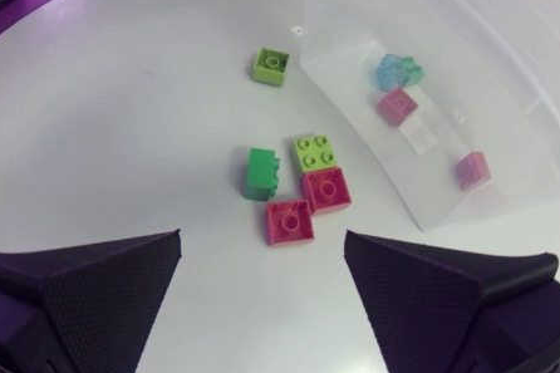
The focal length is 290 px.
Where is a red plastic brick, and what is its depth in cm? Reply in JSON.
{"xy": [289, 220], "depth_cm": 21.4}
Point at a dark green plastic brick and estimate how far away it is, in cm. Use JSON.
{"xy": [261, 171], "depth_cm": 21.3}
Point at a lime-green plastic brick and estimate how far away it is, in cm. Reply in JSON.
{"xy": [271, 64], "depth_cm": 28.3}
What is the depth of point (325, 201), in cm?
22.2
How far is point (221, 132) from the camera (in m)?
0.260
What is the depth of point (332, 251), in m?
0.222
